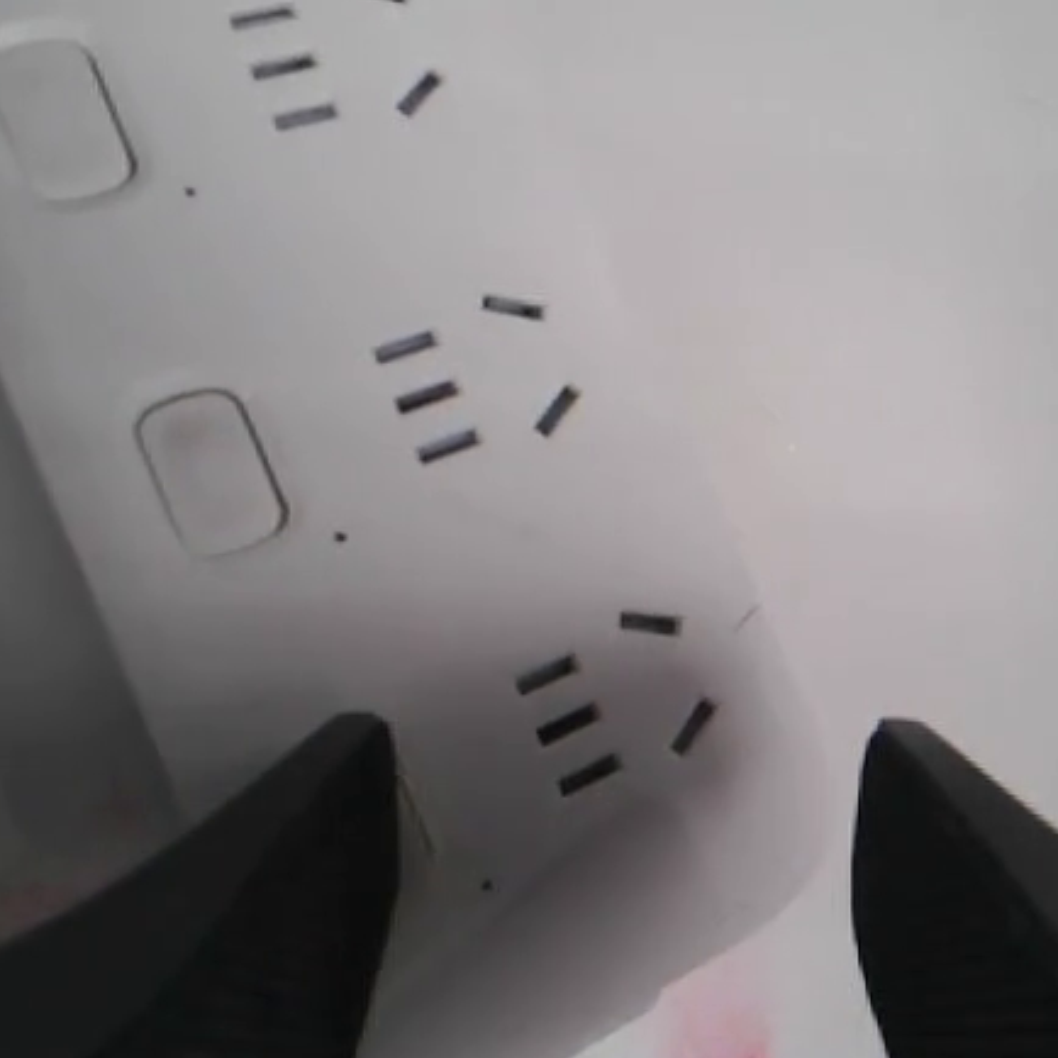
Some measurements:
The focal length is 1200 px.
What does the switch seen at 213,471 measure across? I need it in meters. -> 0.011
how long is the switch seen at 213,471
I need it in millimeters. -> 18
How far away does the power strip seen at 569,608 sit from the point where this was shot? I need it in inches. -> 5.6
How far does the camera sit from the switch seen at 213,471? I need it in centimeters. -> 13.2
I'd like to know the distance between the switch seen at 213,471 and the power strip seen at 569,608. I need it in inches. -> 1.7
